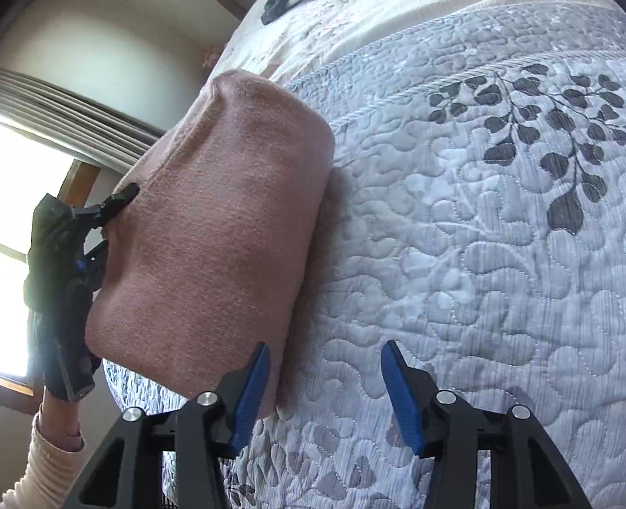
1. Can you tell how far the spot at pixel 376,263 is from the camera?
17.2 cm.
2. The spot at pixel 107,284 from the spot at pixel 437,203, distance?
23.4 cm.
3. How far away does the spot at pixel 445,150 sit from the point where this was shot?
16.3 cm.
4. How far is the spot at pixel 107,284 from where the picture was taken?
15.1 cm.
